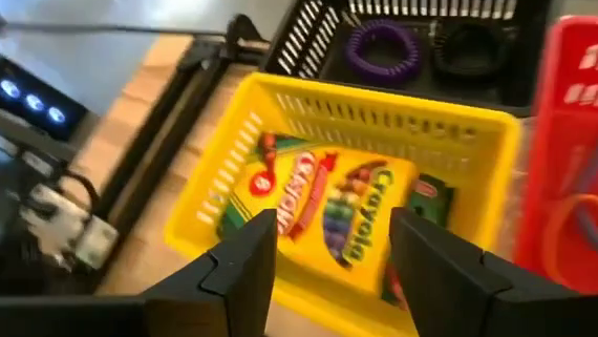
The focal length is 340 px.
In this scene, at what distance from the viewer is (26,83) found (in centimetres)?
174.7

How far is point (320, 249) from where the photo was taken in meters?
0.17

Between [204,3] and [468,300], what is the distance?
2.36 meters

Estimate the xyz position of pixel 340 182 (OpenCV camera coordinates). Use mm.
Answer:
(23, 7, 186)

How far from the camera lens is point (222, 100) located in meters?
0.49

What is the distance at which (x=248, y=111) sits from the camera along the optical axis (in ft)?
0.71

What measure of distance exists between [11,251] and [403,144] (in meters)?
0.40

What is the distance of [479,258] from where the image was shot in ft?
0.23

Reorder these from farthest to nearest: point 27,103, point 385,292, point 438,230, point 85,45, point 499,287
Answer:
1. point 85,45
2. point 27,103
3. point 385,292
4. point 438,230
5. point 499,287

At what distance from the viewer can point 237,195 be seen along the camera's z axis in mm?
206

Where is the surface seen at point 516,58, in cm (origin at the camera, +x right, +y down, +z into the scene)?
(13.3, -6.7, 20.4)

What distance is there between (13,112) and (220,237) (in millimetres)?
2044

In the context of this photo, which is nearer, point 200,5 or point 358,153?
point 358,153

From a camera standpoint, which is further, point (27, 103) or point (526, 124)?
point (27, 103)

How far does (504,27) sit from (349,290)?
0.20 metres

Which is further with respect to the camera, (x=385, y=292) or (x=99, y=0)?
(x=99, y=0)

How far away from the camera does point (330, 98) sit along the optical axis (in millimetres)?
191

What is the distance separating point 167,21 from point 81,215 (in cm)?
203.3

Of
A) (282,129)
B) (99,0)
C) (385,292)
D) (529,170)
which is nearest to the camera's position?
(529,170)

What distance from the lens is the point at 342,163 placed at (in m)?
0.19

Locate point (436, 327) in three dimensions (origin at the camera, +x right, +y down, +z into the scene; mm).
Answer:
(32, 37, 77)

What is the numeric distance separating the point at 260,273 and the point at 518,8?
0.23m

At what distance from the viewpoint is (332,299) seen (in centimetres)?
15.9
